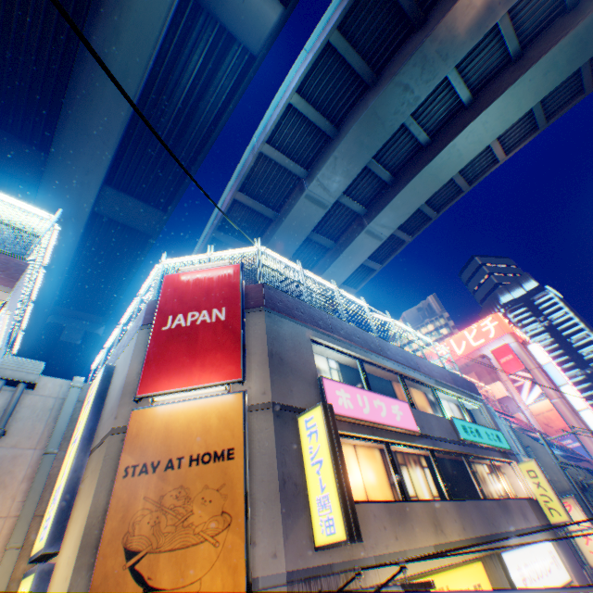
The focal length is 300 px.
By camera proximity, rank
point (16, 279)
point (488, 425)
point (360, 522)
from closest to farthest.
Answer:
1. point (360, 522)
2. point (16, 279)
3. point (488, 425)

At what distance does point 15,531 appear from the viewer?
7312mm

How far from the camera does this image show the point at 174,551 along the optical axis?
5.17 m

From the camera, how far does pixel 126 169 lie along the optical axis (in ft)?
62.1

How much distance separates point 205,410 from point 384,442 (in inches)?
223

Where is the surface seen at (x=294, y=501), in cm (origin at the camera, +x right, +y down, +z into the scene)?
(-5, 408, 590)

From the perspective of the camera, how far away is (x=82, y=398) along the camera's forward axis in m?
9.95

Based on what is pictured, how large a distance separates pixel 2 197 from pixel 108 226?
14.3 meters

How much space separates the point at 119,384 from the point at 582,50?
2541cm

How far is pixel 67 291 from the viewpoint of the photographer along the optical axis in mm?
25312

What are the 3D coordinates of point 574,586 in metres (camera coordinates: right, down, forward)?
(2.17, 2.27, 2.32)

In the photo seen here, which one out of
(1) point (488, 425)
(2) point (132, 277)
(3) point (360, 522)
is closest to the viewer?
(3) point (360, 522)

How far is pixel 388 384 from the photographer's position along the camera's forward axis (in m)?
12.7

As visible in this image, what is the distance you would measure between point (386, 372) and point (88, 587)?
10689 millimetres

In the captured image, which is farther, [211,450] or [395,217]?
[395,217]

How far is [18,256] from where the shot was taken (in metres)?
7.96

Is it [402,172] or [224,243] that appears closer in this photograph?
[402,172]

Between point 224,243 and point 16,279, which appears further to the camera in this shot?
point 224,243

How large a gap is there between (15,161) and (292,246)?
17256 millimetres

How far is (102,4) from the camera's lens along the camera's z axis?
1248 centimetres

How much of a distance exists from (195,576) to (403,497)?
5793 millimetres

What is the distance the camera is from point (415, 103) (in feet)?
51.8

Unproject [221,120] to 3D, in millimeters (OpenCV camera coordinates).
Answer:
(-4410, -10382, 17531)
